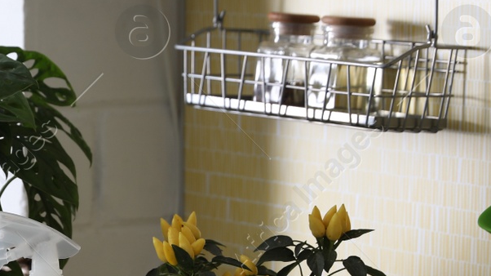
Q: Please report the distance between the lens and the wire hanging basket at (322, 77). (in metres) Reply in plain English.
A: It's 2.02 m away.
